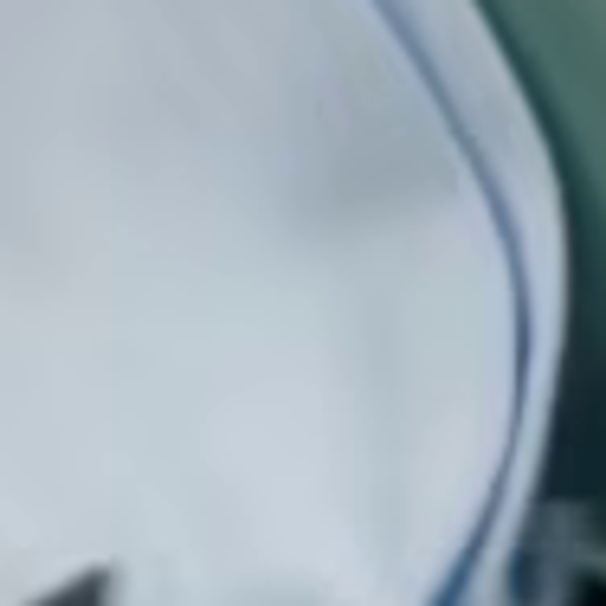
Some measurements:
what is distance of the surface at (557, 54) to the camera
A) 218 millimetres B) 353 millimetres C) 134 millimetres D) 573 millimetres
C)

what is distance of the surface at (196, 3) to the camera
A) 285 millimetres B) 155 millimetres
B)

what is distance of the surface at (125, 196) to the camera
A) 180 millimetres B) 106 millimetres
A)

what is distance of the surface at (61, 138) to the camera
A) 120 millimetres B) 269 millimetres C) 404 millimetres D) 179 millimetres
D)

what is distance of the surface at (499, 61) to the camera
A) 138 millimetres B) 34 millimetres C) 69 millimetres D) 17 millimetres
A)

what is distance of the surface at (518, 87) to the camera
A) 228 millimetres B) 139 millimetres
B)

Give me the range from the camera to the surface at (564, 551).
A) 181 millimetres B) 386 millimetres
A)

